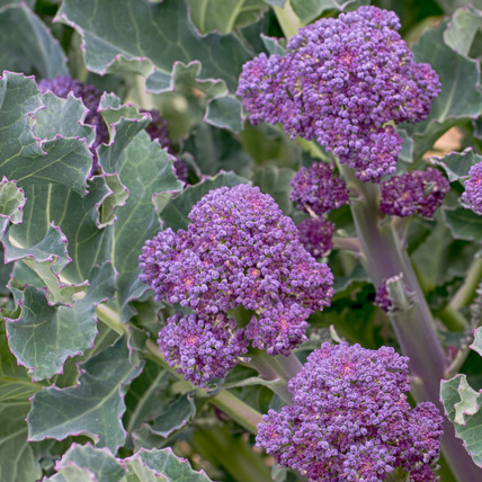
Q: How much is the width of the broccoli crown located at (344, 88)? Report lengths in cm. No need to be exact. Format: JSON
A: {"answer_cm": 7}
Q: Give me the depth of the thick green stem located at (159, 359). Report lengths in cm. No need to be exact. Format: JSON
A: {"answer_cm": 56}
